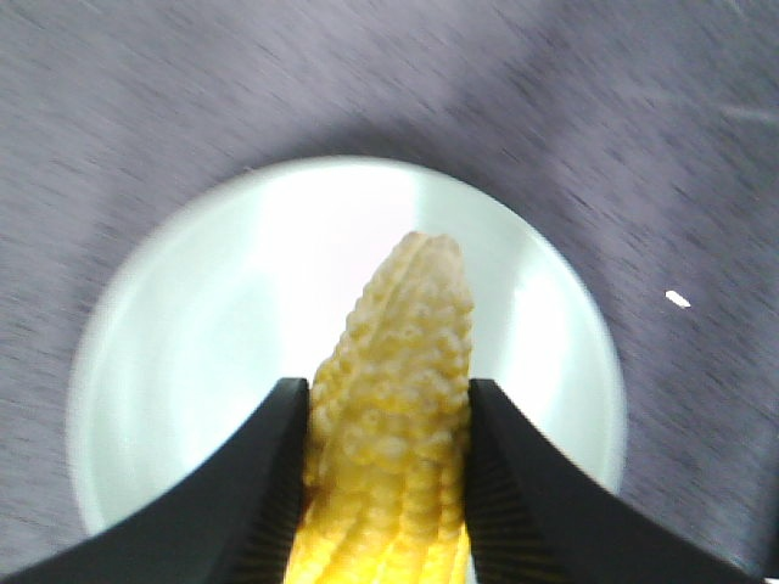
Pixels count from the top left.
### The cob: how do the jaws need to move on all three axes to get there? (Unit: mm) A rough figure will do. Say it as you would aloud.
Left: one millimetre, down: five millimetres, back: twenty-one millimetres.

